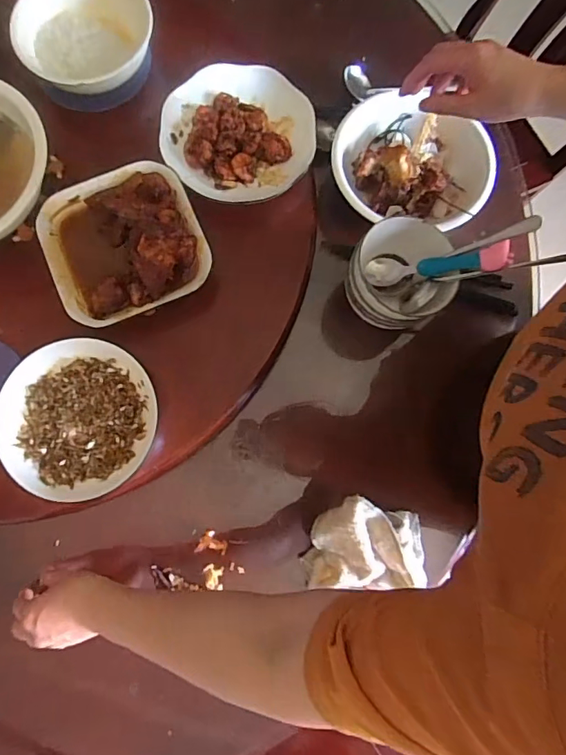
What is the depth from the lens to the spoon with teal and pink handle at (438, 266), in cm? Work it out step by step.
Opposite edges: (363, 275), (512, 255)
Real span parallel to the image plane ~ 16.2 cm
Span in pixels = sqrt((512 - 363)**2 + (275 - 255)**2) = 150 px
Focal length ~ 480 px
Depth = focal length * real span / span in pixels = 480 * 16.2 / 150 = 51.8 cm
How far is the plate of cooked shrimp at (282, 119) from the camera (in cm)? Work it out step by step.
Opposite edges: (158, 133), (316, 133)
Real span parallel to the image plane ~ 19.6 cm
Span in pixels = 316 - 158 = 158 px
Depth = focal length * real span / span in pixels = 480 * 19.6 / 158 = 59.5 cm
